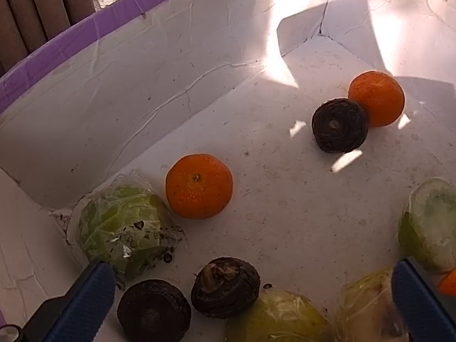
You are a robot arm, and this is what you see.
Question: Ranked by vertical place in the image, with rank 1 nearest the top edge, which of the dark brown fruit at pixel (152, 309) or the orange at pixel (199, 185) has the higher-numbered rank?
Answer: the dark brown fruit

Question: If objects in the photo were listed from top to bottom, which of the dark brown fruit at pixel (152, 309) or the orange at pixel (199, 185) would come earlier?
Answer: the orange

